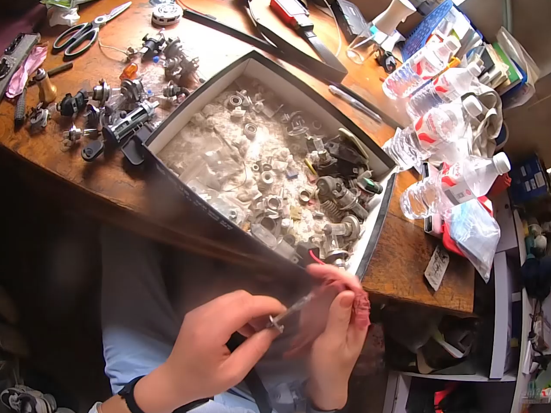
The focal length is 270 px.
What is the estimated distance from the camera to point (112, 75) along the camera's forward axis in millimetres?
331

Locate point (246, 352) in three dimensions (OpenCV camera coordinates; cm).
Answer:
(-2.6, 12.4, 20.3)

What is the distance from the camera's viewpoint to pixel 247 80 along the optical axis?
1.335 ft

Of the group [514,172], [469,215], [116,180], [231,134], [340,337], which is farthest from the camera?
[514,172]

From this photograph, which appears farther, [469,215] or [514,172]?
[514,172]

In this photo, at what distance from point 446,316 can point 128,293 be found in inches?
55.09

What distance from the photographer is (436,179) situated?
443 mm

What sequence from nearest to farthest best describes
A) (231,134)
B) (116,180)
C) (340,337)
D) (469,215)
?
(340,337) < (116,180) < (231,134) < (469,215)

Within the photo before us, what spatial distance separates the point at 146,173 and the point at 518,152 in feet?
4.38

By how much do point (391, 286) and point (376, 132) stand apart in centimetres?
31.3

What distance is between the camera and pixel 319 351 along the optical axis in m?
0.22

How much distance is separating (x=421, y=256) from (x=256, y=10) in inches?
25.87

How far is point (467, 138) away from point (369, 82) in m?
0.31

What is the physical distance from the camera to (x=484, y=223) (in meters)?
0.48

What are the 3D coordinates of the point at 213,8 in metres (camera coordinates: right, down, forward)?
(-0.143, -0.426, 0.451)

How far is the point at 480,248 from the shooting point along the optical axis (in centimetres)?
46.3

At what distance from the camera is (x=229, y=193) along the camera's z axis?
0.35m

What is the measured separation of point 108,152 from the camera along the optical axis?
0.978ft

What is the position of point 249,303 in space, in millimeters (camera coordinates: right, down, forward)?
(-22, 79, 209)

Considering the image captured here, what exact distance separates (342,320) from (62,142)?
40.7cm

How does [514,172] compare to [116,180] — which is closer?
[116,180]

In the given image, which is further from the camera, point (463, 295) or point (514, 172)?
point (514, 172)

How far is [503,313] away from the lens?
2.551 ft
